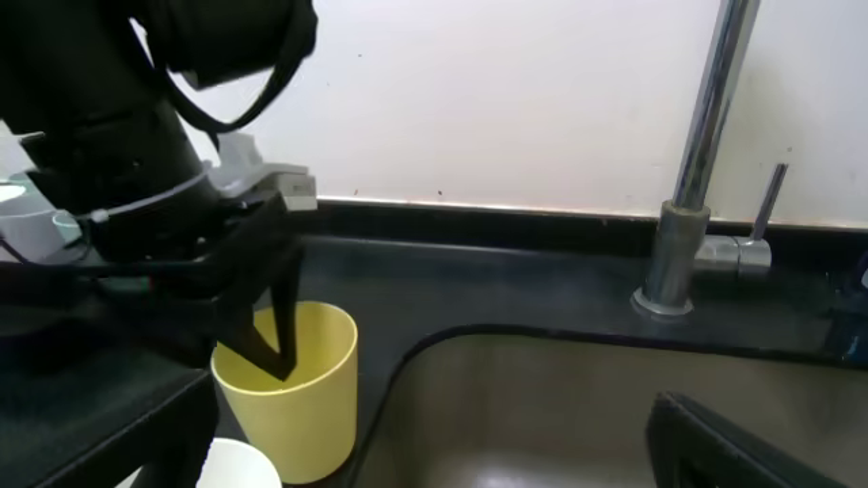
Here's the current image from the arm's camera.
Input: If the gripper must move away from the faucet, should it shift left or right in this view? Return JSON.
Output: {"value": "left"}
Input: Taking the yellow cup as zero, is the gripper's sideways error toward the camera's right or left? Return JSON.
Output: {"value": "right"}
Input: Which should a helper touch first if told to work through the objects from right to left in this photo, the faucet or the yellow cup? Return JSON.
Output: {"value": "the faucet"}
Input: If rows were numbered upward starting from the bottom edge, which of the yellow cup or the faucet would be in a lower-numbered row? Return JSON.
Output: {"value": "the yellow cup"}
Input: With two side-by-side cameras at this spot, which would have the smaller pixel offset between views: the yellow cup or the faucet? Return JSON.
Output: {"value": "the faucet"}
